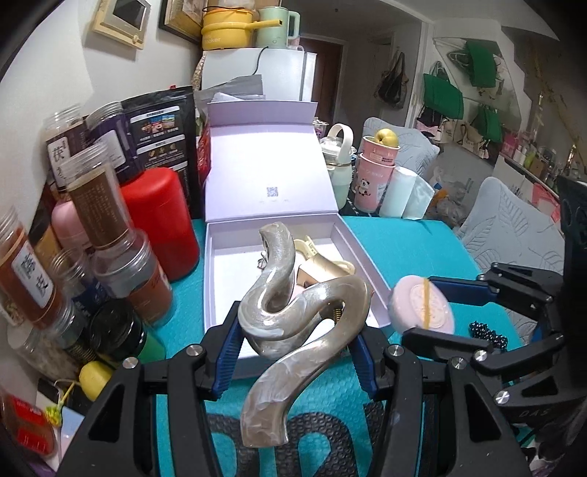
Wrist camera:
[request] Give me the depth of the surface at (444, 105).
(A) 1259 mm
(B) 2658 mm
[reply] A
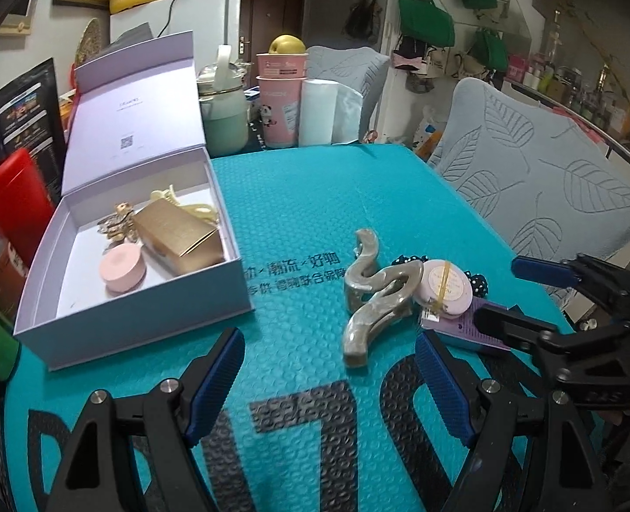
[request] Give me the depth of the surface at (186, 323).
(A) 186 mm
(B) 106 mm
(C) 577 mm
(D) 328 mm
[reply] A
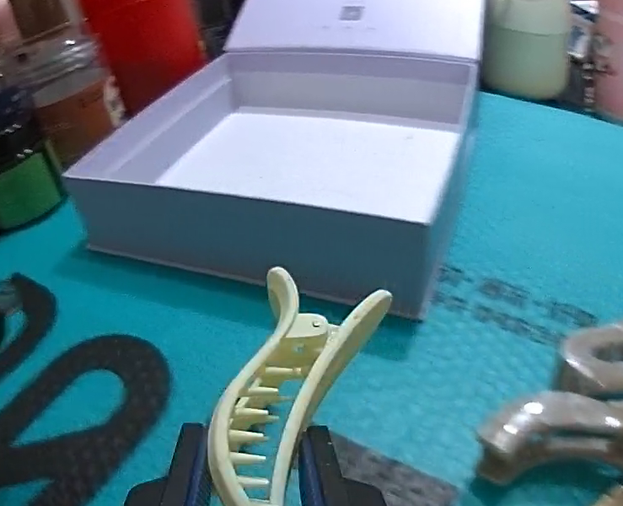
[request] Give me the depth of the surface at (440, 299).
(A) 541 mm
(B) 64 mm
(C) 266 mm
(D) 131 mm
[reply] C
